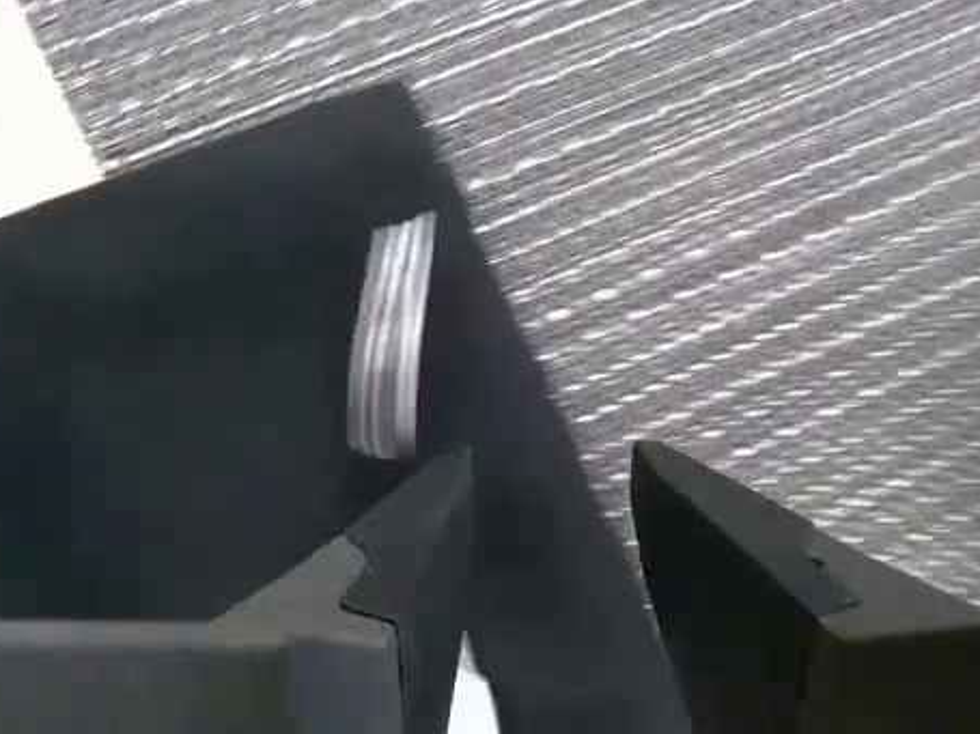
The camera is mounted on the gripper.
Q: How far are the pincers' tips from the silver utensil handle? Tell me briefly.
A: The gap from the gripper tips to the silver utensil handle is around 0.040 m.
